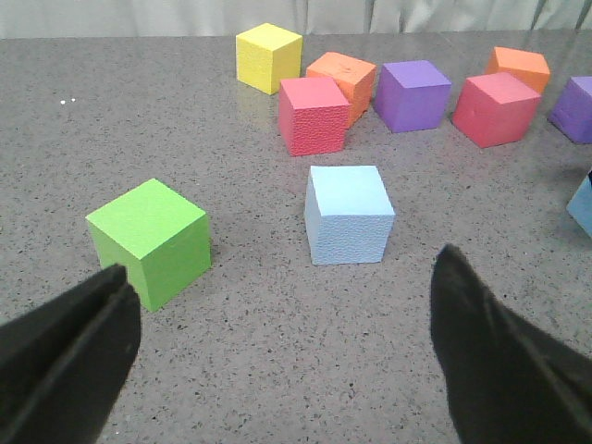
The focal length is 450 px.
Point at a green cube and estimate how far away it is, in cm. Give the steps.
Pixel: (151, 231)
Edges: (119, 197), (189, 283)
Size in pixels = √((189 − 119)² + (283 − 197)²) = 111 px
Physical size ≈ 8.5 cm
Distance from the camera = focal length × physical size ÷ size in pixels = 450 × 8.5 ÷ 111 = 34.5 cm
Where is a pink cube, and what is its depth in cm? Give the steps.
Pixel: (313, 105)
Edges: (314, 78), (314, 154)
Size in pixels = 154 − 78 = 76 px
Physical size ≈ 8.2 cm
Distance from the camera = focal length × physical size ÷ size in pixels = 450 × 8.2 ÷ 76 = 48.6 cm
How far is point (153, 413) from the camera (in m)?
0.286
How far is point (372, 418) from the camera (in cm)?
29.4
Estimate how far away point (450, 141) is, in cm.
53.3
